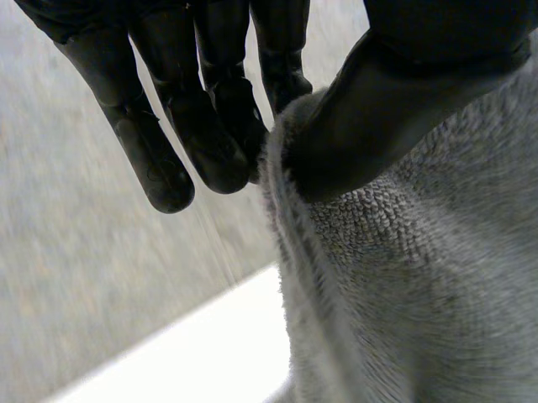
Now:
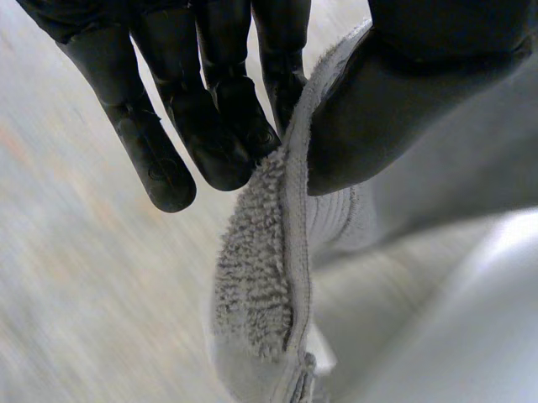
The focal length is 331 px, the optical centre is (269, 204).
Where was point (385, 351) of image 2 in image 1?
[192, 311]
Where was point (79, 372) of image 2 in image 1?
out of view
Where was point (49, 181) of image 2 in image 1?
out of view
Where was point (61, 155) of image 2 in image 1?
out of view
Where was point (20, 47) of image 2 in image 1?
out of view
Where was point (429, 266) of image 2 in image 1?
[253, 252]
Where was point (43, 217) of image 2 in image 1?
out of view
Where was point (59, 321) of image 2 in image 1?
out of view
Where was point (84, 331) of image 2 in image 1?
out of view
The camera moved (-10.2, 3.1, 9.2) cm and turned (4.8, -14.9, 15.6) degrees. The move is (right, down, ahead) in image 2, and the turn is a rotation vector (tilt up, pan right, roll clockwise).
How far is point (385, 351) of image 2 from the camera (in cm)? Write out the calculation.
In image 1: (192, 311)
Lens distortion: small
Corrected for the turn = (192, 311) rotated by (-4.8, 14.9, -15.6) degrees = (313, 346)
Shift in x = 313 − 385 = -72 px
Pixels from centre = 313 − 269 = 44 px
Depth = (focal length × move right − pixels from centre × move ahead) ÷ shift = (331 × (-10.2) − 44 × 9.2) ÷ (-72) = (-3376.2 − 404.8) ÷ (-72) = -3781 ÷ (-72) = 52.5 cm
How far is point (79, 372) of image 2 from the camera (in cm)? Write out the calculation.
In image 1: out of view, so can't triangulate
Depth ≈ 42.0 cm
